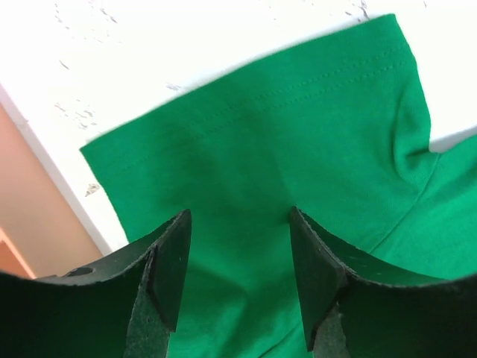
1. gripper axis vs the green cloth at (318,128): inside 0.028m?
nope
